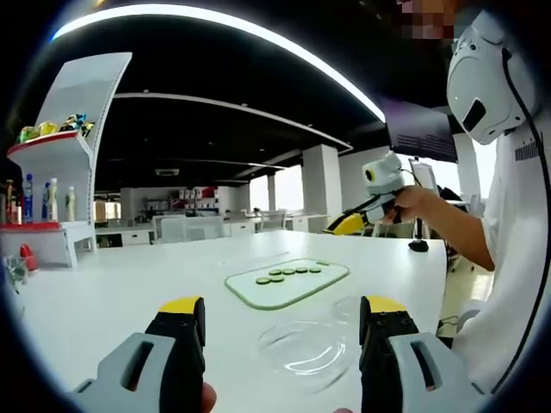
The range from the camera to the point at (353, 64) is 5.8 feet.
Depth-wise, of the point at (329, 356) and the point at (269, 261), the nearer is the point at (329, 356).
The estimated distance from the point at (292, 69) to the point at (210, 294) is 9.0 feet.
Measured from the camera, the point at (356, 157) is 16.4 feet away.
